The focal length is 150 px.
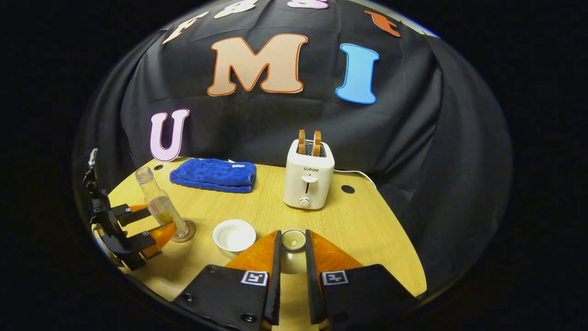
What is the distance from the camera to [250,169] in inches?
20.79

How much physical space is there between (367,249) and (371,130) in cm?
46.9

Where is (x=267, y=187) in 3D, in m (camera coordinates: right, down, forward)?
(-0.094, 0.071, 0.494)

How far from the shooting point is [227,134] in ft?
1.867

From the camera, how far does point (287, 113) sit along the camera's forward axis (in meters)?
0.517

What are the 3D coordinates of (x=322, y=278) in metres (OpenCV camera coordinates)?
(0.016, 0.071, 0.062)

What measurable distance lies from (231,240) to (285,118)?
0.484 meters

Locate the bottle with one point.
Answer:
(161, 207)

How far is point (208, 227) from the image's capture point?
0.973 feet

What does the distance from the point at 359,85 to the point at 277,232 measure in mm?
576

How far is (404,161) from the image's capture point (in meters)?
0.540

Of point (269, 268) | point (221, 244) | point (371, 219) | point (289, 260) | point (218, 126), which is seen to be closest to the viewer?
point (269, 268)

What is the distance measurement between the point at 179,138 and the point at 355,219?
0.788 m

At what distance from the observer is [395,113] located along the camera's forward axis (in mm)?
453

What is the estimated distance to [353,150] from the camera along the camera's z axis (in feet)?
1.814

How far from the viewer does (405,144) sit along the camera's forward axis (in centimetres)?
50.4

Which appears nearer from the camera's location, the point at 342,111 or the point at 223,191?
the point at 223,191

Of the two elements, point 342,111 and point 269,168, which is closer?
point 342,111

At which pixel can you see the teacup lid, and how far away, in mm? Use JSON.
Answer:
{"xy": [293, 240], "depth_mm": 130}
